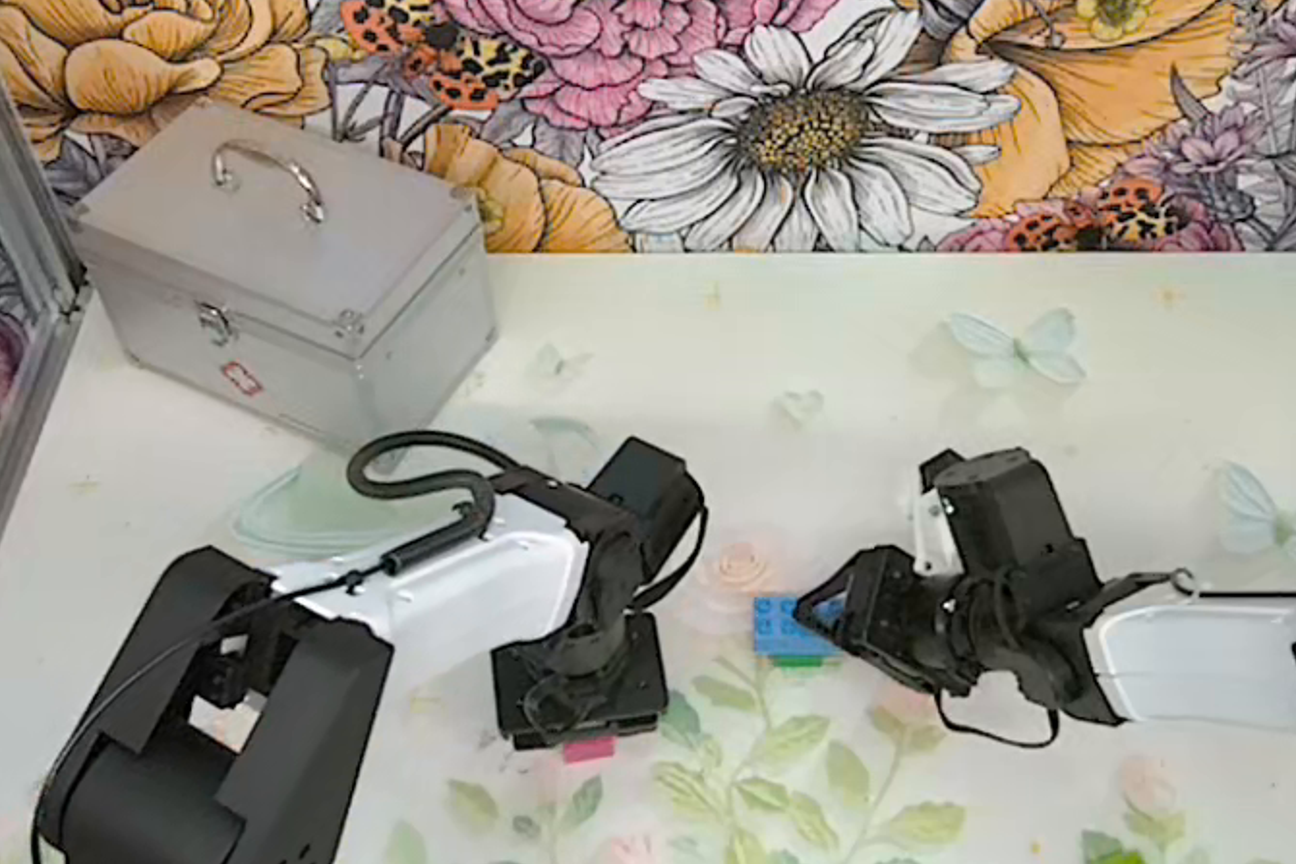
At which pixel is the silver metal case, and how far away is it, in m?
(281, 271), 1.028 m
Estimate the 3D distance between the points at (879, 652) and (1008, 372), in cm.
35.8
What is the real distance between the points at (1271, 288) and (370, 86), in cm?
76.5
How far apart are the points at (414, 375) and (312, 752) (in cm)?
54.5
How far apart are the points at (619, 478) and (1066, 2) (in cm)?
52.9
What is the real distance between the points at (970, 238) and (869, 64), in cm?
21.5
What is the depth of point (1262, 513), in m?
1.087
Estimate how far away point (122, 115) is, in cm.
115.9
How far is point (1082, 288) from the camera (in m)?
1.253
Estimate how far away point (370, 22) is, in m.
1.090
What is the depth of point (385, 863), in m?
0.911
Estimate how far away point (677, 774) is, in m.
0.949
